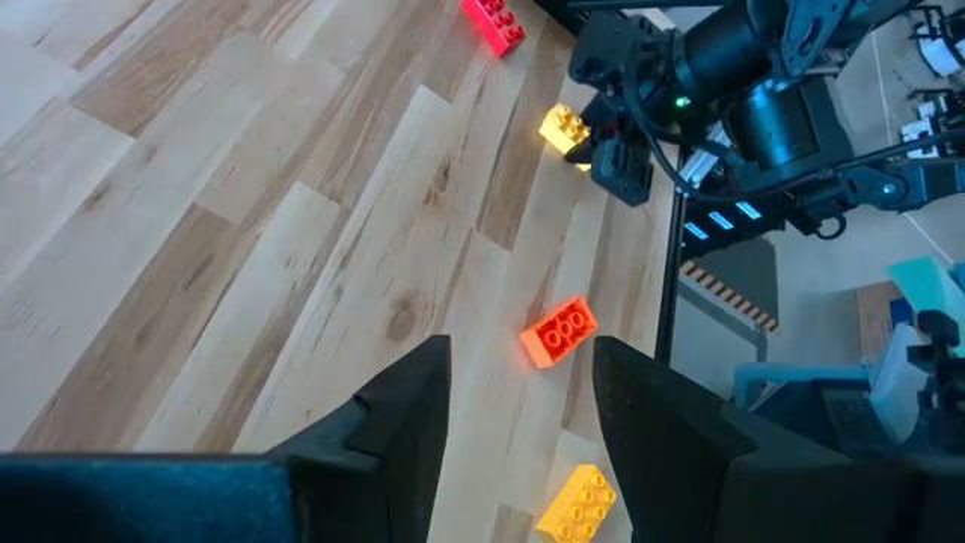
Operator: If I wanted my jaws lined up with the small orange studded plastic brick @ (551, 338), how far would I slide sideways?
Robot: Right by 4.1 centimeters.
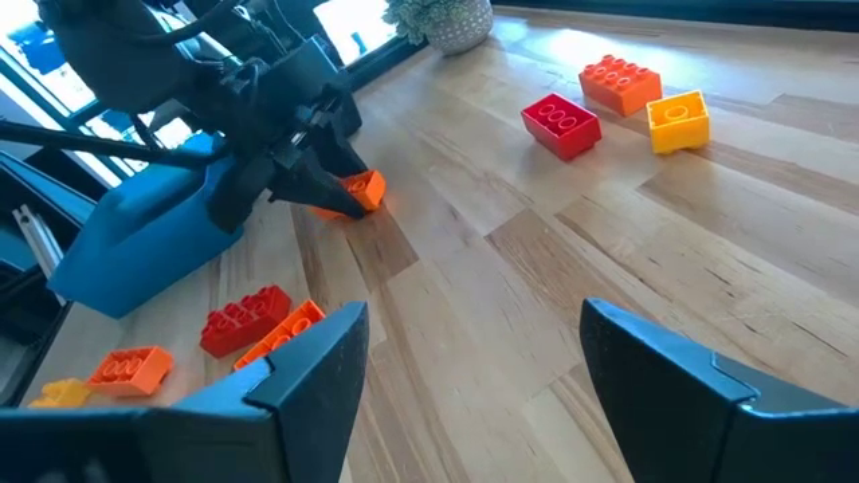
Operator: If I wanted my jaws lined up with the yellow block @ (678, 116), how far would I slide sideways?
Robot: Right by 14.0 centimeters.
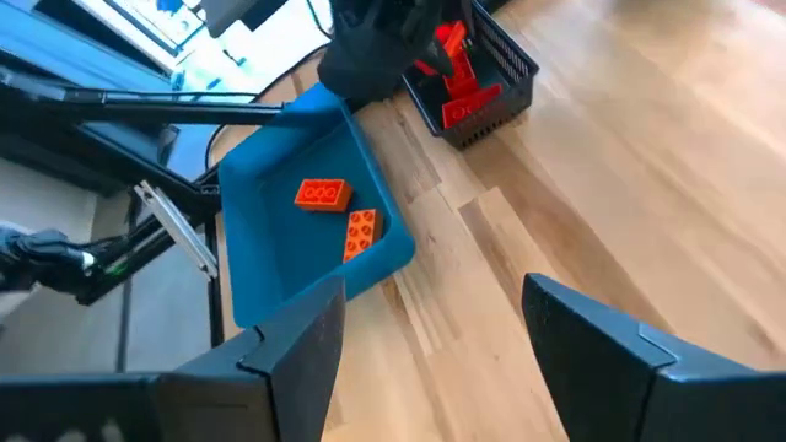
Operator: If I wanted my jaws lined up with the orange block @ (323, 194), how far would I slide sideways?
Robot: Left by 9.9 centimeters.
